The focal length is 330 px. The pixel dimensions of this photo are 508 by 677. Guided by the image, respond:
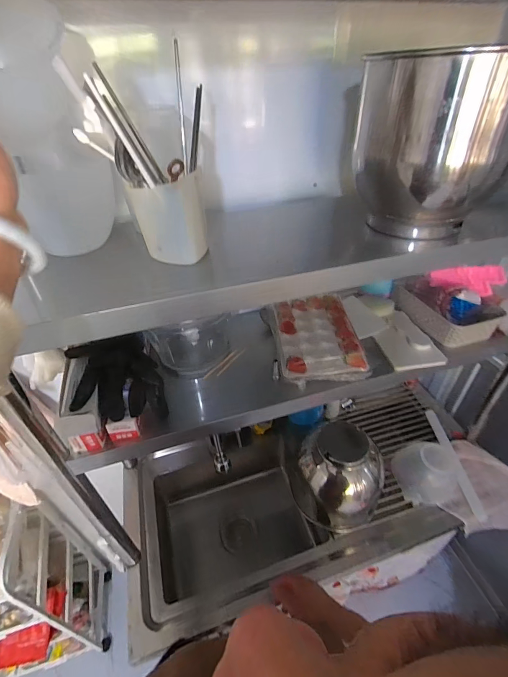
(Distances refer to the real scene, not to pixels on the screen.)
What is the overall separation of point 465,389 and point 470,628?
0.93m

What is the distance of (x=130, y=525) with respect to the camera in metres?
0.86

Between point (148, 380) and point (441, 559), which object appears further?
point (441, 559)

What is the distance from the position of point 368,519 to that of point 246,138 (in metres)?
0.89

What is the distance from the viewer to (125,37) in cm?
50.0

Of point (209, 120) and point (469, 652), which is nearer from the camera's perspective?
point (209, 120)

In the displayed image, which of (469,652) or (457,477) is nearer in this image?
(457,477)

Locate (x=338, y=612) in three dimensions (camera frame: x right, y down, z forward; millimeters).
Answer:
(136, 441, 530)

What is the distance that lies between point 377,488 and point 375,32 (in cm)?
89.8

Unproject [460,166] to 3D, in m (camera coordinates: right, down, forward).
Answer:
(0.267, -0.222, 0.425)

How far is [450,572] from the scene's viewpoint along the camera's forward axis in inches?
51.59

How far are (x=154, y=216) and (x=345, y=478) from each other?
65.1 centimetres

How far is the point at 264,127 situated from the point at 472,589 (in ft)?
5.69

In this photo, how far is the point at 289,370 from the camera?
0.59 m

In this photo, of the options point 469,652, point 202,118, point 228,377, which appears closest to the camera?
point 202,118

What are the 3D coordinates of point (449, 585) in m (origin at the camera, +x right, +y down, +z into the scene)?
(0.781, 0.985, 1.312)

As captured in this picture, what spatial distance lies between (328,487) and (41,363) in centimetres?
63.2

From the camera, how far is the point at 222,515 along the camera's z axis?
99.7cm

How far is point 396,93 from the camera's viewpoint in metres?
0.41

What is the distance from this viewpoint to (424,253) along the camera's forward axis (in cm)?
52.4

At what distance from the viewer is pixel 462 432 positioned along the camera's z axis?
0.95 meters

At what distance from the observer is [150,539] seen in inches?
31.15

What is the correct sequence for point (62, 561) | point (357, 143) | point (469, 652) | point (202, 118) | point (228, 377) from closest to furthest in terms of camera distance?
point (357, 143) < point (202, 118) < point (228, 377) < point (62, 561) < point (469, 652)
